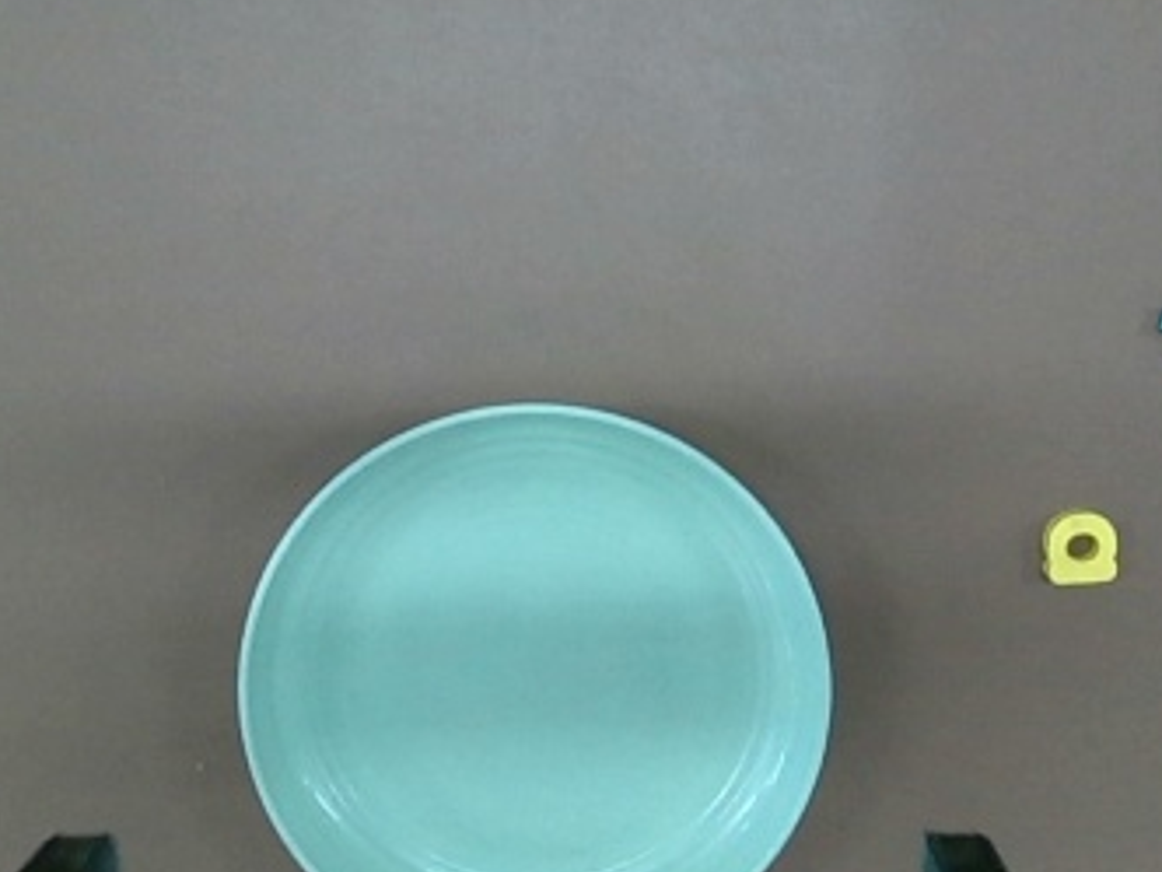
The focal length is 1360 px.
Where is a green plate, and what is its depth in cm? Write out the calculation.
Location: (540, 670)
Opposite edges: (239, 689), (827, 689)
Span in the image = 827 − 239 = 588 px
Actual span ≈ 19.6 cm
Depth = focal length × actual span ÷ span in the image = 1360 × 19.6 ÷ 588 = 45.3 cm
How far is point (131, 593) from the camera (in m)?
0.473
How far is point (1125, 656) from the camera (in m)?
0.482
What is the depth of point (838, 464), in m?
0.473
